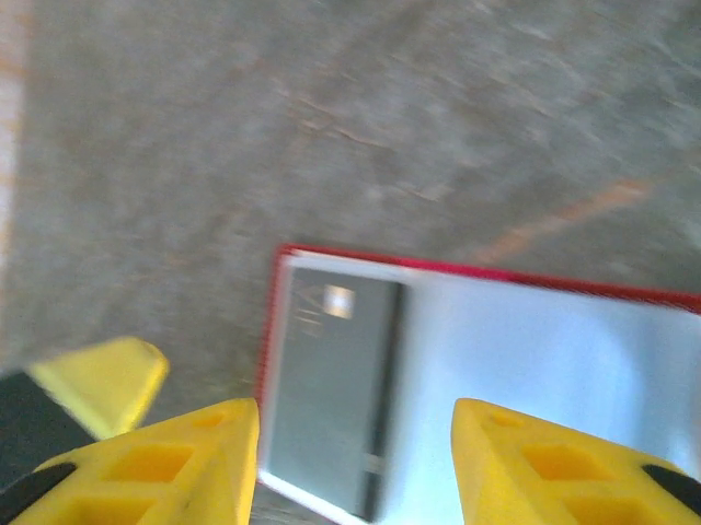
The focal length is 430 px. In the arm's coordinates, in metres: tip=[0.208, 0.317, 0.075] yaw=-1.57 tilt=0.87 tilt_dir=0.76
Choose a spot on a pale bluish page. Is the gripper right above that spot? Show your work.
Pale bluish page: at (548, 349)
Going straight down, the gripper lands at: (459, 389)
Offset right in the picture ≈ 0.026 m
Offset up in the picture ≈ 0.013 m
Picture right, in the arm's axes = (cos(yaw), sin(yaw)) = (cos(-1.57), sin(-1.57)) = (0.001, -1.000)
Picture up, in the arm's axes = (-sin(yaw), cos(yaw)) = (1.000, 0.001)
Move = offset right × picture right + offset up × picture up = 0.026 × (0.001, -1.000) + 0.013 × (1.000, 0.001) = (0.013, -0.026) m
New position = tip + move = (0.208, 0.317) + (0.013, -0.026) = (0.221, 0.291) m
Length of the move = √(0.013² + (-0.026)²) = 0.029 m
Lined up (within 0.02 m)? 0.029 ≥ 0.02, so no
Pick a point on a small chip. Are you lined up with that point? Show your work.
Small chip: at (329, 382)
Going straight down, the gripper lands at: (459, 389)
Offset right in the picture ≈ -0.051 m
Offset up in the picture ≈ -0.002 m
Picture right, in the arm's axes = (cos(yaw), sin(yaw)) = (cos(-1.57), sin(-1.57)) = (0.001, -1.000)
Picture up, in the arm's axes = (-sin(yaw), cos(yaw)) = (1.000, 0.001)
Move = offset right × picture right + offset up × picture up = -0.051 × (0.001, -1.000) + (-0.002) × (1.000, 0.001) = (-0.002, 0.051) m
New position = tip + move = (0.208, 0.317) + (-0.002, 0.051) = (0.206, 0.368) m
Length of the move = √((-0.002)² + 0.051²) = 0.051 m
Lined up (within 0.02 m)? 0.051 ≥ 0.02, so no
